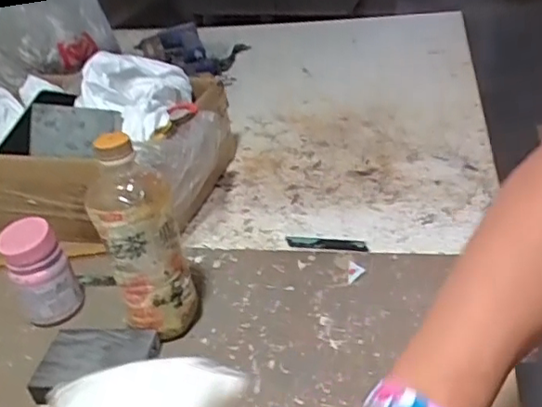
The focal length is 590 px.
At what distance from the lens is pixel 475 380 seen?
299 mm

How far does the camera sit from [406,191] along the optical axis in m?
0.77

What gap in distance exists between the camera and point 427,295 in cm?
59.7

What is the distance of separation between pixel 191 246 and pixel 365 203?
0.23 meters

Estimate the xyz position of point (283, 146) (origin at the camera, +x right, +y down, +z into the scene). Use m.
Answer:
(0.020, -0.089, 0.925)

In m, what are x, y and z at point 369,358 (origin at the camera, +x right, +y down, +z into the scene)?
(0.090, 0.141, 0.534)

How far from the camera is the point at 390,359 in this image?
531 millimetres

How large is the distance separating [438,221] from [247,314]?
271 millimetres

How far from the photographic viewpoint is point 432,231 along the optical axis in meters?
0.71

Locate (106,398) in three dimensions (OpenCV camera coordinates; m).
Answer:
(-0.089, 0.105, 0.326)

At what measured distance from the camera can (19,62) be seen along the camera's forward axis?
1068 millimetres

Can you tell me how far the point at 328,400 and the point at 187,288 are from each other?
173mm

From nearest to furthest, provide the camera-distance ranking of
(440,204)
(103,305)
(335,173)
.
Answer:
(103,305) → (440,204) → (335,173)

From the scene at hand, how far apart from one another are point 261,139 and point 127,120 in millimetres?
267

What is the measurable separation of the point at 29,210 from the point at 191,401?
521mm

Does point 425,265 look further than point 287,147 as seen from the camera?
No

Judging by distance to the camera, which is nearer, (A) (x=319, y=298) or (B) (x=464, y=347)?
(B) (x=464, y=347)

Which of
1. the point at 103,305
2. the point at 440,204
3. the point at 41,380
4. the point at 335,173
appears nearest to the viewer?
the point at 41,380

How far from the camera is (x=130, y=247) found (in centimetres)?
52.6

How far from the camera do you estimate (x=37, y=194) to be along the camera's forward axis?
0.74m

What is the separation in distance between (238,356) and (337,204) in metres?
0.28

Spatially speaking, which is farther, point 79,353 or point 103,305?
point 103,305

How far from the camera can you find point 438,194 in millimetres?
759
